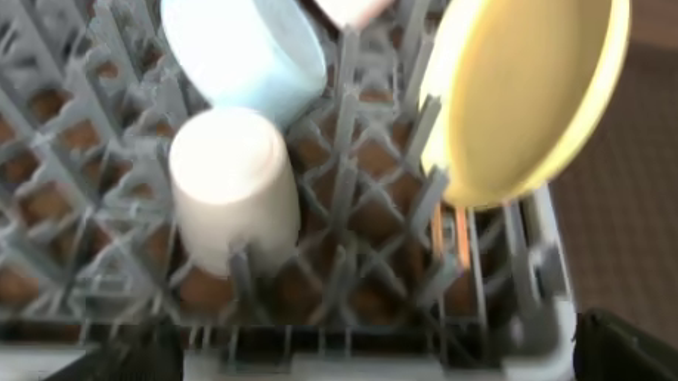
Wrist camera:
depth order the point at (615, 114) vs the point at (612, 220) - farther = point at (615, 114)
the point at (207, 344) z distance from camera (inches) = 12
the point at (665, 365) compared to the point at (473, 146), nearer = point at (665, 365)
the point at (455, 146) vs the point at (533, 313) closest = point at (533, 313)
